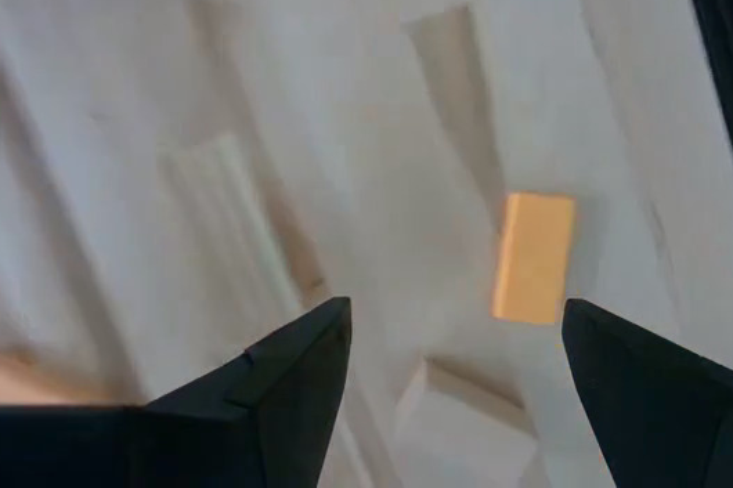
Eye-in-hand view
the orange block seen at (540, 213) overall length (metres)	0.058
the orange block seen at (540, 213) measured width (metres)	0.031
